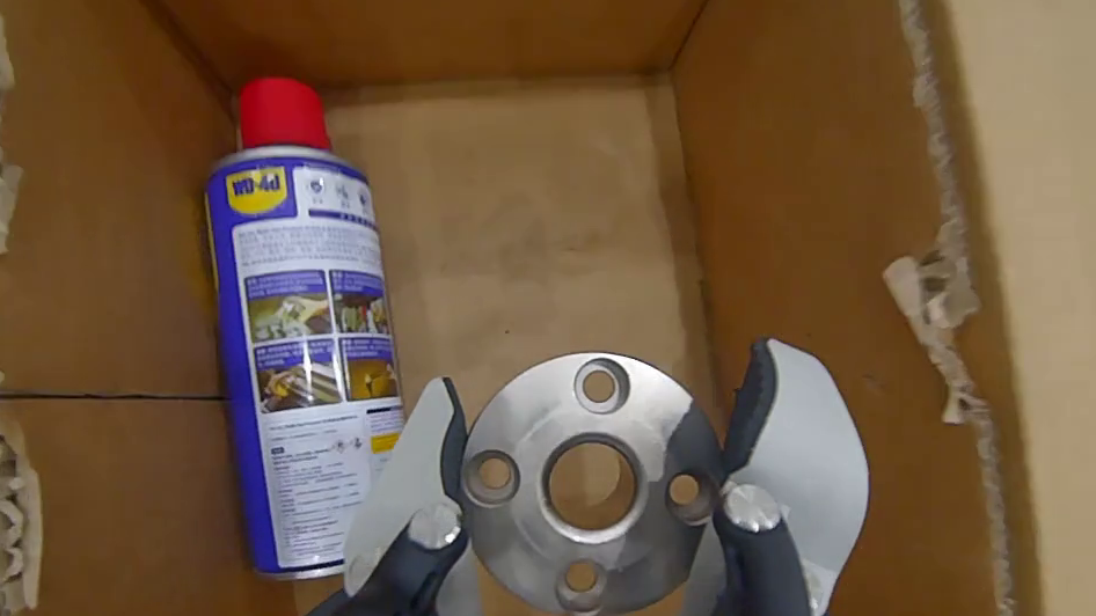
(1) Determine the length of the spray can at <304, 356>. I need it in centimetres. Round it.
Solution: Roughly 19 centimetres.
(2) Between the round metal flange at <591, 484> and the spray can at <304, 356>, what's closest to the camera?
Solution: The spray can.
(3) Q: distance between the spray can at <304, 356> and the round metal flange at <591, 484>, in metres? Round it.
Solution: Roughly 0.14 metres.
